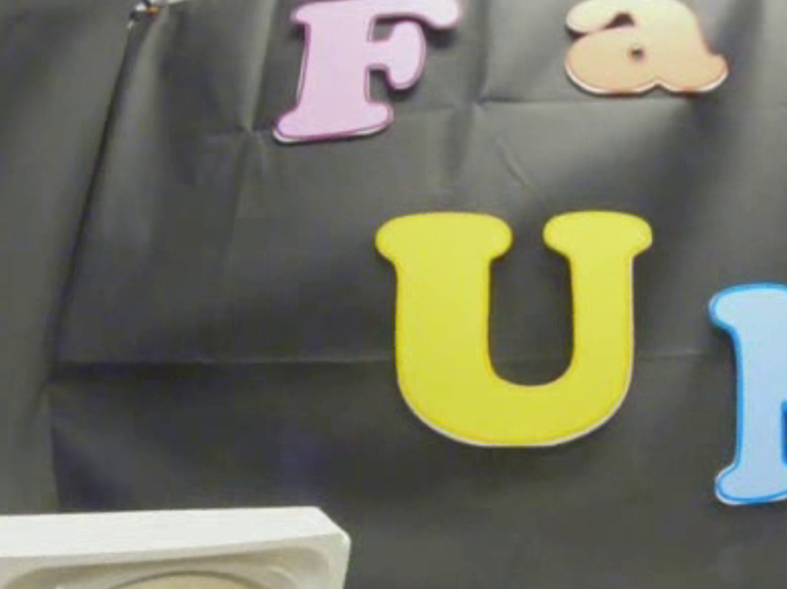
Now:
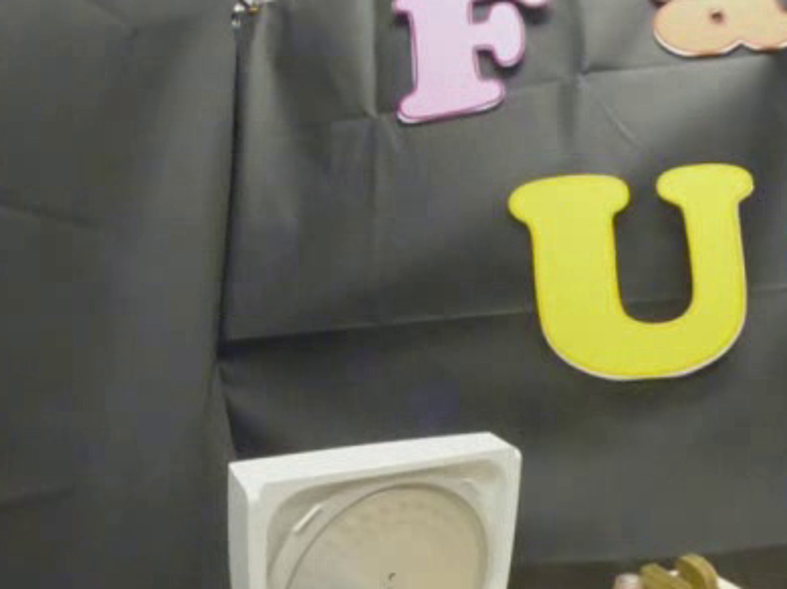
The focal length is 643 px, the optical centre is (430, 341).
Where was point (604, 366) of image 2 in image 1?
[465, 428]
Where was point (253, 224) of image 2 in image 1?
[105, 238]
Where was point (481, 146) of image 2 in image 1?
[357, 173]
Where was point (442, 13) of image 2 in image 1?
[342, 27]
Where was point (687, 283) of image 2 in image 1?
[567, 342]
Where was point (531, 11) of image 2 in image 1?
[437, 32]
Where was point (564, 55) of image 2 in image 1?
[462, 82]
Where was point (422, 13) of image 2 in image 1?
[321, 26]
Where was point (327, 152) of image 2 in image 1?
[195, 166]
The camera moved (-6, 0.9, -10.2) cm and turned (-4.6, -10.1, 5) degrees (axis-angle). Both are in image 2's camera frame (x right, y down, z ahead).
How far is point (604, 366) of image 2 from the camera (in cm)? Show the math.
In image 1: (465, 428)
Lens distortion: too large to triangulate
Depth by eye ~ 89.1 cm
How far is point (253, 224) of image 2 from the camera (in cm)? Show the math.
In image 1: (105, 238)
Lens distortion: too large to triangulate
Depth by eye ~ 114.2 cm
